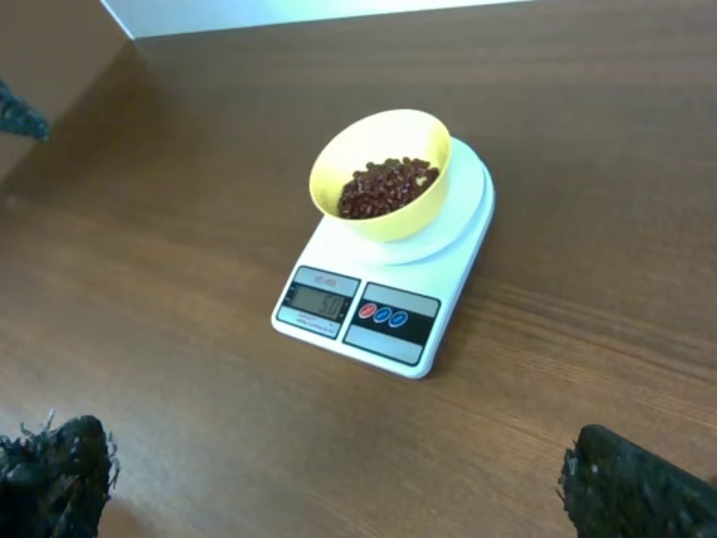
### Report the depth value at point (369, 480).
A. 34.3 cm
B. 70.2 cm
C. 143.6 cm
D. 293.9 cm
A

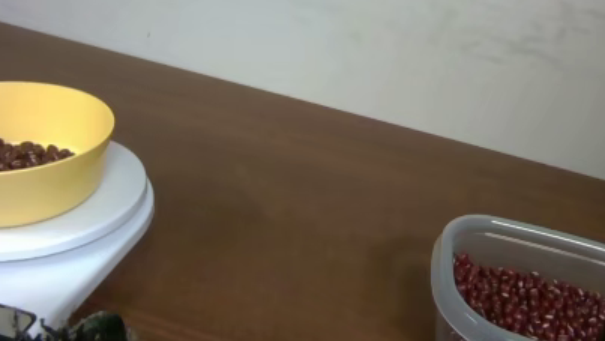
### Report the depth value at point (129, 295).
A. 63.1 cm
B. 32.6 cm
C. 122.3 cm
B

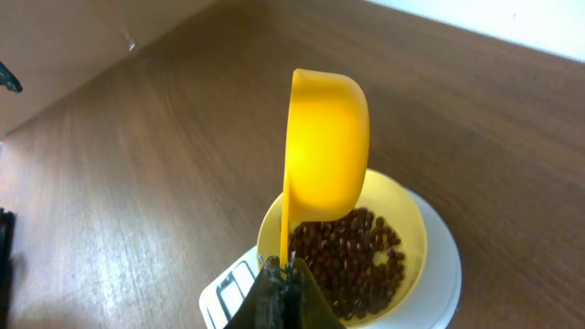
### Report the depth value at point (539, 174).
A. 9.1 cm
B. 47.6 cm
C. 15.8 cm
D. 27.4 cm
D

